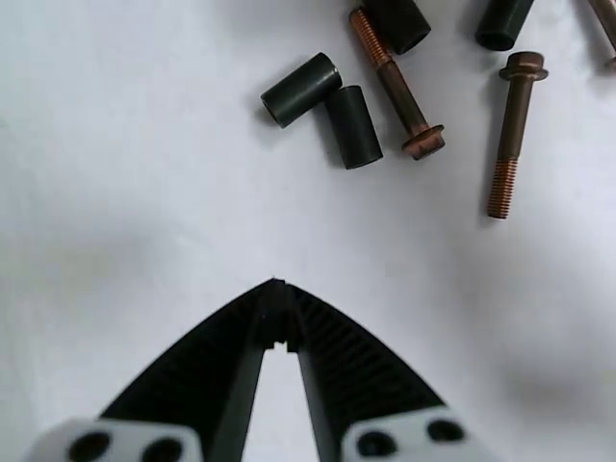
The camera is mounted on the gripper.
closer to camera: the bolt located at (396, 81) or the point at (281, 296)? point at (281, 296)
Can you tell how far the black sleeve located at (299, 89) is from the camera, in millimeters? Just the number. 192
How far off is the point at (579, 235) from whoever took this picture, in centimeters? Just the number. 20.7
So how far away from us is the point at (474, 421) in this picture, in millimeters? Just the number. 207
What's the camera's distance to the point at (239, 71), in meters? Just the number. 0.204
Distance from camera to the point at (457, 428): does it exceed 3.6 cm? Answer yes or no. Yes.
